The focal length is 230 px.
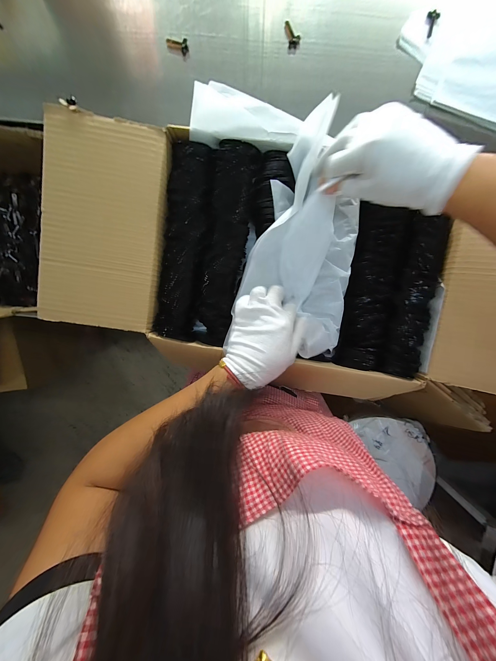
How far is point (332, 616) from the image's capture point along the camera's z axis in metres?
0.125

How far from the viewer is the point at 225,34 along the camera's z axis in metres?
0.307

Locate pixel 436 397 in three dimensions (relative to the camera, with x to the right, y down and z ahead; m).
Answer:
(0.541, 0.191, 0.653)

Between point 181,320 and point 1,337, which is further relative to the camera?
point 1,337

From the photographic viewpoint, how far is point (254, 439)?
221 millimetres

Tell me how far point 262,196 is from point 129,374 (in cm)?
130.2

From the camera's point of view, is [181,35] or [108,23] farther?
[108,23]

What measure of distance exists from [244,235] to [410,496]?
2.951 feet

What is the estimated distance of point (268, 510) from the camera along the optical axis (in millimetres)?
170

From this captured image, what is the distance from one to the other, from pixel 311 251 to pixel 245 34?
0.309 meters

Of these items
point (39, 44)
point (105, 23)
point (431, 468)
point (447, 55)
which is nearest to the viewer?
point (447, 55)

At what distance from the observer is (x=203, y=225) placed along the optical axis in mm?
323

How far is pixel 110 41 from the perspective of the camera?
54.6cm

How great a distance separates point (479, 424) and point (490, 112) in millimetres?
719

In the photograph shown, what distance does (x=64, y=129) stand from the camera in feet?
0.941

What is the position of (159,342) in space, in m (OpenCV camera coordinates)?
(-0.132, 0.018, 0.338)

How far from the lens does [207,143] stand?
306 mm

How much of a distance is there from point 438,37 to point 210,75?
0.301 meters

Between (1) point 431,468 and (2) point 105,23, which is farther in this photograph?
(1) point 431,468

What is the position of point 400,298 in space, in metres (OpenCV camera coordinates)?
(0.218, -0.046, 0.326)

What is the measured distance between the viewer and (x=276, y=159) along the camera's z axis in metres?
0.315

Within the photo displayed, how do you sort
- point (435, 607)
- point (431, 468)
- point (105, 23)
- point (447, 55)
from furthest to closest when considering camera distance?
point (431, 468), point (105, 23), point (447, 55), point (435, 607)

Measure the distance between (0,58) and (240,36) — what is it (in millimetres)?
456
